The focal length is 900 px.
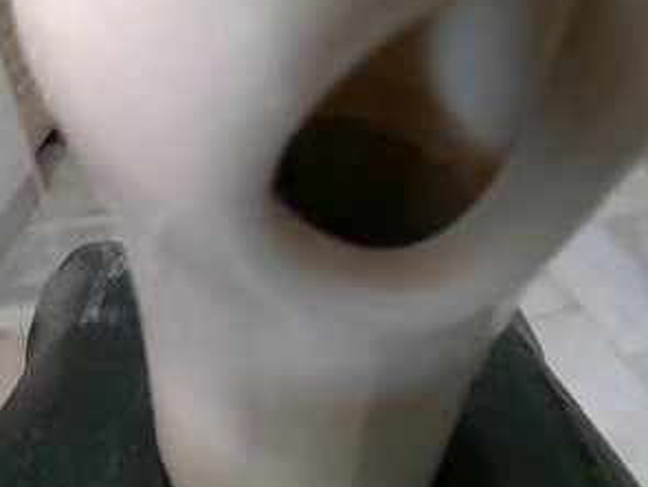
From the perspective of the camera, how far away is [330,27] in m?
0.05

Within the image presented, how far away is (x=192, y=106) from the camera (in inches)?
1.95

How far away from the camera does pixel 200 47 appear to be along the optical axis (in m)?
0.05

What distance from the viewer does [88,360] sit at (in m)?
0.07

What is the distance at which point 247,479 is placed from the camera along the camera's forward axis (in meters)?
0.06

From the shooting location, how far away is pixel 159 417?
0.06 m

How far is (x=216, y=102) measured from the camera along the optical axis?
49 mm

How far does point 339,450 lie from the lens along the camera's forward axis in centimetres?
5.7
